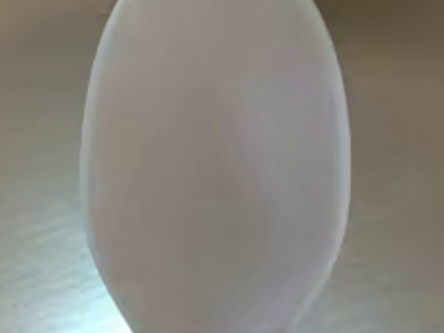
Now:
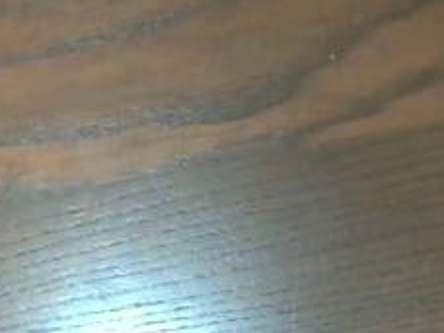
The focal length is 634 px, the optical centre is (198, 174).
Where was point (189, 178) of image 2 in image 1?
out of view
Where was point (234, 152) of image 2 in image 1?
out of view
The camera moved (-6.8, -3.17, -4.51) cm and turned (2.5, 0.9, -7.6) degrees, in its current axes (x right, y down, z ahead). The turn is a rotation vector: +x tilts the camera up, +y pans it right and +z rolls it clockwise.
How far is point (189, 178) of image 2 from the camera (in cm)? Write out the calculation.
In image 1: out of view, so can't triangulate
Depth ≈ 21.8 cm
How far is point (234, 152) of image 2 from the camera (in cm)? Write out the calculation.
In image 1: out of view, so can't triangulate
Depth ≈ 21.6 cm
